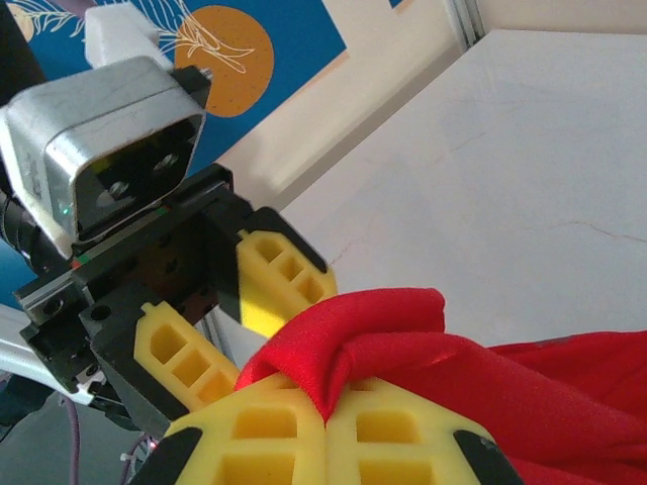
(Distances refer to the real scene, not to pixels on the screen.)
Measured point to point, the point at (x=333, y=45) and the point at (x=69, y=291) are 66.2 cm apart.
In this image, the depth of the point at (x=258, y=395) is roughly 7.5 cm.
The point at (x=35, y=155) is at a depth of 9.6 cm.
The distance between the camera and the point at (x=333, y=45) comes out to 68.4 cm.
The estimated depth of the point at (x=351, y=17) from the camera is 67.5 cm.
Measured from the camera, the point at (x=503, y=465) is 5.5 cm away.
The camera's distance to the point at (x=197, y=21) is greater than its distance to the point at (x=69, y=291) by 44.5 cm.
